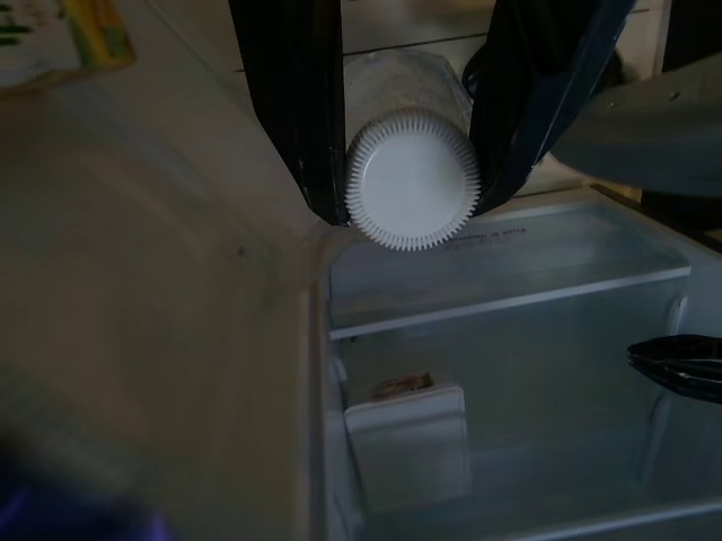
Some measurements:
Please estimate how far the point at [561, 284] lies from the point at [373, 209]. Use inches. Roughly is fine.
20
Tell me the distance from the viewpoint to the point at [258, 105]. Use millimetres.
71
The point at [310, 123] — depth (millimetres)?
73
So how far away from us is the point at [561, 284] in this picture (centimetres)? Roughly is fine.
53
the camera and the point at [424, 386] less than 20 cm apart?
no
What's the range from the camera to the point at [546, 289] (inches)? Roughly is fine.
20
